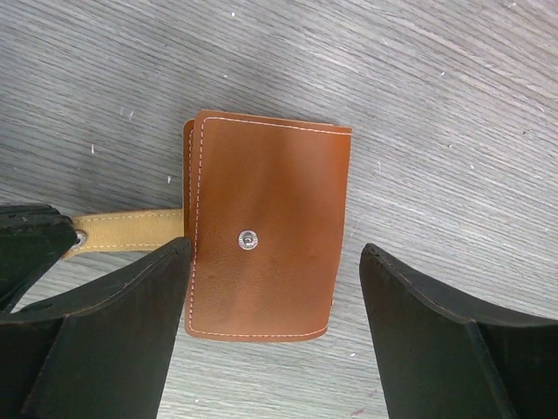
The gripper must shift which way to line up with the tan strap @ (132, 230), left or right?
Left.
2 centimetres forward along the gripper axis — would that still leave it short of the card holder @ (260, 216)? Return a boolean.
False
Distance from the jaw tips to the tan strap @ (132, 230) along the approach axis? A rough figure will do. Say it as you would aloud.
One centimetre.
